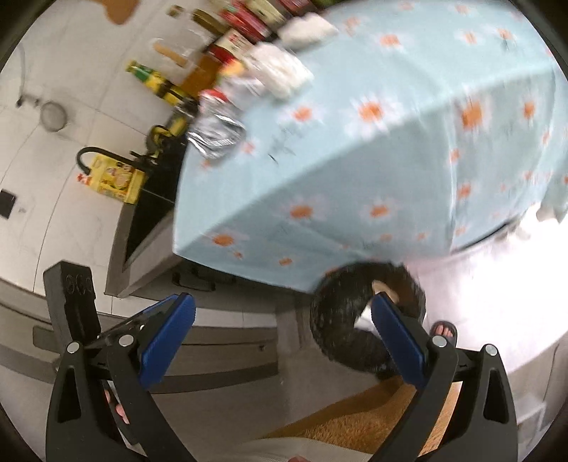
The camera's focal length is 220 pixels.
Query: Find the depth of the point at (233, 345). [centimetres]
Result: 87.6 centimetres
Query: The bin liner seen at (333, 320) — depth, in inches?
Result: 19.5 inches
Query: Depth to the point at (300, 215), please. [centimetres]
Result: 23.6 centimetres
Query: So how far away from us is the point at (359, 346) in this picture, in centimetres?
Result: 44.9 centimetres
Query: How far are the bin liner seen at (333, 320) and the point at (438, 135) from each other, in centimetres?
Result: 46.3 centimetres
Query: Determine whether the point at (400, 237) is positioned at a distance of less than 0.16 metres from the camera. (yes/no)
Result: No
